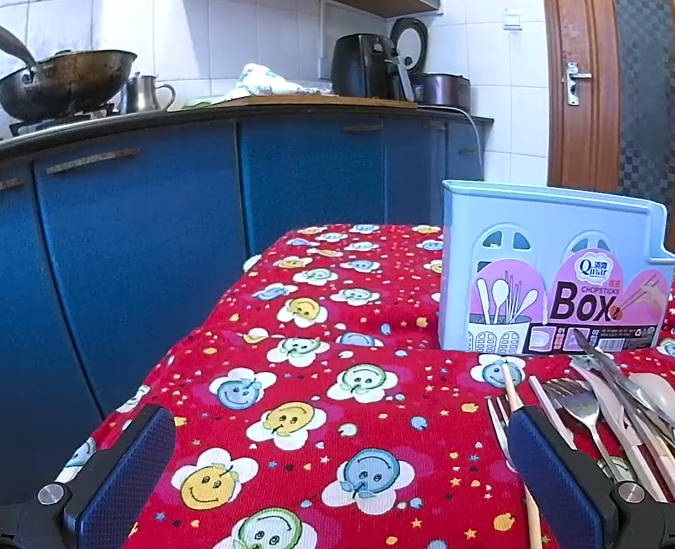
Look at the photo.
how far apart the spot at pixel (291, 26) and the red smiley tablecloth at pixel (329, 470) 152.3 cm
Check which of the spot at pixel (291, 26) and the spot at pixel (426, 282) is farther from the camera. the spot at pixel (291, 26)
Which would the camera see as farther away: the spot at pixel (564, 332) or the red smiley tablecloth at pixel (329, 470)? the spot at pixel (564, 332)
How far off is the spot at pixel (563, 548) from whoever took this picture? 6.2 cm
